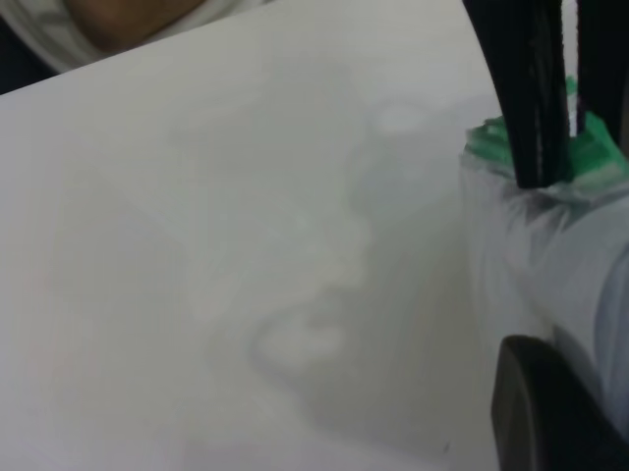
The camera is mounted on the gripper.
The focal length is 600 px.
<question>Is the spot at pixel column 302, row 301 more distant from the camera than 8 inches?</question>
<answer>yes</answer>
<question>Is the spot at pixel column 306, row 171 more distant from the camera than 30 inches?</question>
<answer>no</answer>
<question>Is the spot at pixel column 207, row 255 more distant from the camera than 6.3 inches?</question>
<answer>yes</answer>
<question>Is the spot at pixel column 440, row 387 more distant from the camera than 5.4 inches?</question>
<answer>yes</answer>
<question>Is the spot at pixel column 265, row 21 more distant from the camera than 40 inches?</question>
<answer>no</answer>
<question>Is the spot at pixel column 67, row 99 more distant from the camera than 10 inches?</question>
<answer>yes</answer>
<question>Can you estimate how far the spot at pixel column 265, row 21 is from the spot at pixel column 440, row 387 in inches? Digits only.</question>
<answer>16</answer>
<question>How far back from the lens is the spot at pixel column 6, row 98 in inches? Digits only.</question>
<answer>21</answer>
